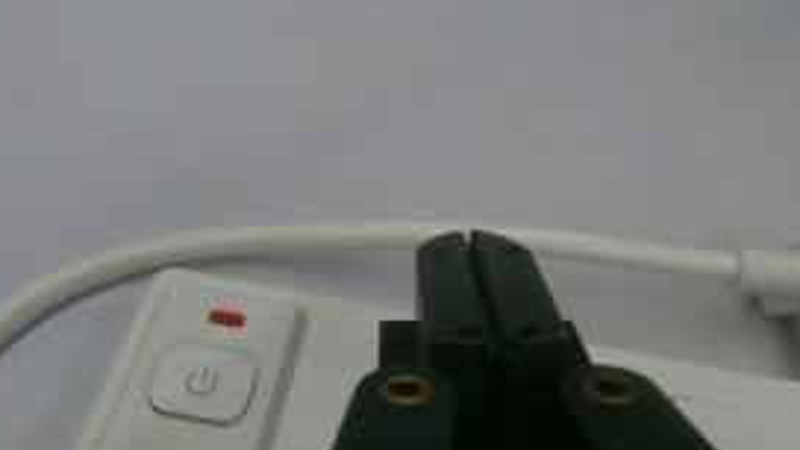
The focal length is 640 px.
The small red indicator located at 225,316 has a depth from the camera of 12.3 cm.
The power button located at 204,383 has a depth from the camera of 11.5 cm.
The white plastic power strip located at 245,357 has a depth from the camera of 11.9 cm.
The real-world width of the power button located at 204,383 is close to 1.8 cm.
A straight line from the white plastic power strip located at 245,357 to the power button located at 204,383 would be 0.9 cm long.
